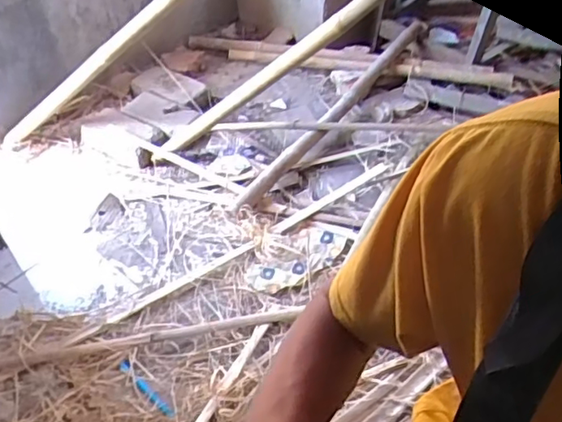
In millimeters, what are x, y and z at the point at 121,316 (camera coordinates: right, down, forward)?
(-312, 207, 1163)

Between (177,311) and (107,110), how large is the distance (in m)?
0.699

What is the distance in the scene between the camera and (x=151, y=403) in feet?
3.362

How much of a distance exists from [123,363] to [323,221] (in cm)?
51.4

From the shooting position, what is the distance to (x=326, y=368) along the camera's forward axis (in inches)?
19.45

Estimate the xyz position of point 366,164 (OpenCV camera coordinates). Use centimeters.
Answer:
(20.7, -11.3, 144.0)

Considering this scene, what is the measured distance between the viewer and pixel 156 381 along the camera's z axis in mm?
1054

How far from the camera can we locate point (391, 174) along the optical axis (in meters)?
1.406

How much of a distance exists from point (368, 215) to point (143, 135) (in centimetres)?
62.7

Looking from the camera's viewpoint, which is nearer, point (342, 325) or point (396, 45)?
point (342, 325)

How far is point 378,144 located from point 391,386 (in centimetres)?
67.0

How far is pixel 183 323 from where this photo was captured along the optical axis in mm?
1149

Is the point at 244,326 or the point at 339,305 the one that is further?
the point at 244,326

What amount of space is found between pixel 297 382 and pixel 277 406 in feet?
0.093

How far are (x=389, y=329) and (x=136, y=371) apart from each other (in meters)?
0.718

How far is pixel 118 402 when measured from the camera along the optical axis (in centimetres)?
103.2

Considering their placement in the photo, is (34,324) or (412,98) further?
(412,98)

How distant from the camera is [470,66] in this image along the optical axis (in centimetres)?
170.5

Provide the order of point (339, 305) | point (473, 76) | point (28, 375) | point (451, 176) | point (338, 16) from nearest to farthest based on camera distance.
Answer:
point (451, 176)
point (339, 305)
point (28, 375)
point (338, 16)
point (473, 76)

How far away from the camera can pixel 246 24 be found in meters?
1.931

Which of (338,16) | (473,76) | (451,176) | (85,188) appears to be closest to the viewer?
(451,176)

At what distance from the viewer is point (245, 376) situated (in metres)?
1.033

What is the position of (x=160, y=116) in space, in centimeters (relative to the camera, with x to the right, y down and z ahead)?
(-32.1, -25.2, 158.9)
